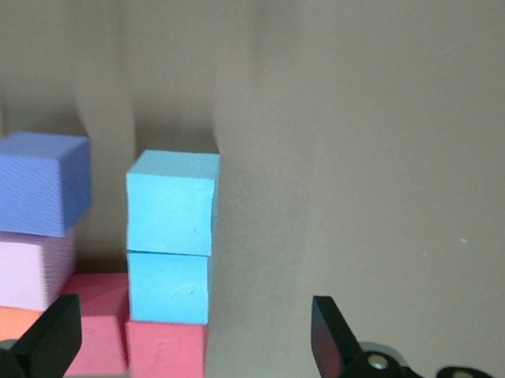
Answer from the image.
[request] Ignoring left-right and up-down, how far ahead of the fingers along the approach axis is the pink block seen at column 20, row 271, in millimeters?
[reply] About 127mm
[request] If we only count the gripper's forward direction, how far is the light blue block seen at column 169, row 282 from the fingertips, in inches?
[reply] About 4.7in
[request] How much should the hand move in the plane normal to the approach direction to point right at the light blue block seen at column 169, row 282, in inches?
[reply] Left: 1.1in / down: 1.2in
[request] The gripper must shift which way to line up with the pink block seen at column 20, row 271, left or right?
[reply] Left
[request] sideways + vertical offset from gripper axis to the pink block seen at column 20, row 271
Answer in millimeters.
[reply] Left: 141mm / down: 25mm
